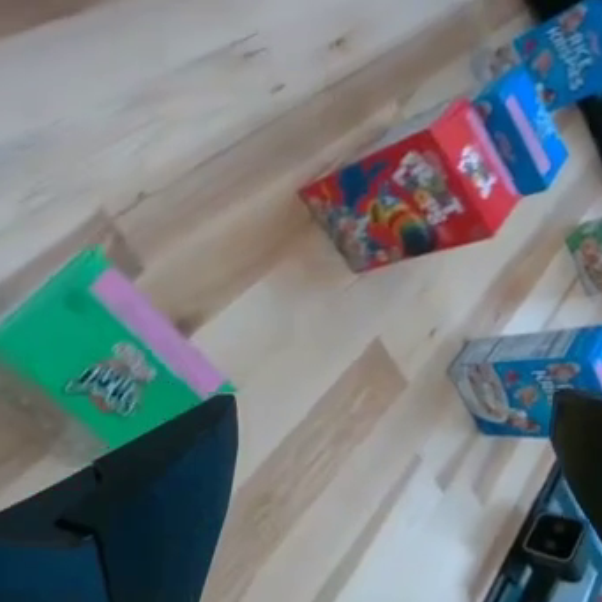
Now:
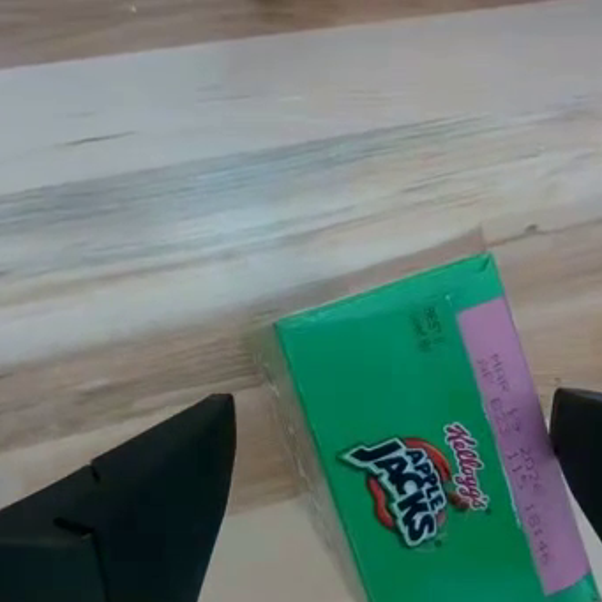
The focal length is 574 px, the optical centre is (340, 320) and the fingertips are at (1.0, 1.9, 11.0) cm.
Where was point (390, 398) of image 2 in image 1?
[75, 347]
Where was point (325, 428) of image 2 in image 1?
[49, 379]
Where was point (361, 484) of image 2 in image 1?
[85, 400]
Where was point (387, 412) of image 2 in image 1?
[77, 355]
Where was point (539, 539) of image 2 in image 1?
[191, 378]
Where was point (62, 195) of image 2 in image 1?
out of view
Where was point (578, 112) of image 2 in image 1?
[143, 96]
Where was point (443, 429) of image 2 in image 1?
[113, 349]
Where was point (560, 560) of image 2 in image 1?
[205, 382]
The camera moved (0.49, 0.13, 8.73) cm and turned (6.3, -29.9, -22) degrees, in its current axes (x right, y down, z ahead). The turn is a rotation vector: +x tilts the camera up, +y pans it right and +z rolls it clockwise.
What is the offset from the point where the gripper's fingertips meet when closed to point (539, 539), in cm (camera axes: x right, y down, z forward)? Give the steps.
Same point in image 1: (191, 378)
Lens distortion: small
Corrected for the turn = (191, 378) rotated by (-6.3, 29.9, 22) degrees = (466, 439)
Parallax in y = 439 - 539 = -100 px
Pixels from centre = 439 - 320 = 119 px
Depth = (focal length * move down - pixels from centre * move ahead) / parallax = (574 * 0.13 - 119 * 8.73) / (-100) = (74.62 - 1038.87) / (-100) = -964.25 / (-100) = 9.6 cm
Right of the camera = (x - centre x) * depth / focal length = (539 - 340) * 9.6 / 574 = 3.3 cm
Down from the camera = (y - centre y) * depth / focal length = (539 - 320) * 9.6 / 574 = 3.7 cm
From the fingertips = (right, down, depth) - fingertips = (3.3, 3.7, 9.6) - (1.0, 1.9, 11.0) = (2.3, 1.8, -1.4) cm
Would the fingertips close on that exact spot? maybe
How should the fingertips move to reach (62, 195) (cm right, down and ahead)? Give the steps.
Same point in image 1: out of view, so can't triangulate
Depth by eye ≈ 20.3 cm
Right of the camera = (x - centre x) * depth / focal length = (62 - 340) * 20.3 / 574 = -9.8 cm
Down from the camera = (y - centre y) * depth / focal length = (195 - 320) * 20.3 / 574 = -4.4 cm
From the fingertips = (right, down, depth) - fingertips = (-9.8, -4.4, 20.3) - (1.0, 1.9, 11.0) = (-10.8, -6.3, 9.3) cm
Would the fingertips close on that exact spot? no
